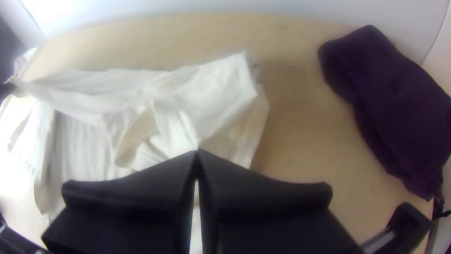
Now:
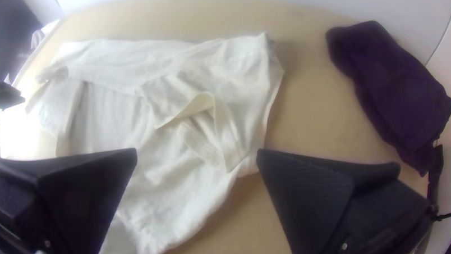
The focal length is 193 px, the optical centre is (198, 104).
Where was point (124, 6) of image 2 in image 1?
[98, 29]
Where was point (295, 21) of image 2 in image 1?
[281, 34]
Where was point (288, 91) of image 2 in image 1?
[275, 125]
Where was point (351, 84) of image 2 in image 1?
[349, 108]
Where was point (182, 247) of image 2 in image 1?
out of view
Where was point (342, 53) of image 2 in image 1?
[338, 71]
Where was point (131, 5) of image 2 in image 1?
[105, 28]
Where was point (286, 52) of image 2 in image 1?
[273, 75]
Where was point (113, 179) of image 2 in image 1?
on the gripper
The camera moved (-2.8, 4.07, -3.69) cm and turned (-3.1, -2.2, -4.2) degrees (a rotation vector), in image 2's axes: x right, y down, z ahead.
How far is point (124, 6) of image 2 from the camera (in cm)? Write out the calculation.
In image 1: (98, 29)
Lens distortion: too large to triangulate
Depth ≈ 52.9 cm
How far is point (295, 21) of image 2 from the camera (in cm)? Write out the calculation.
In image 1: (281, 34)
Lens distortion: too large to triangulate
Depth ≈ 33.7 cm
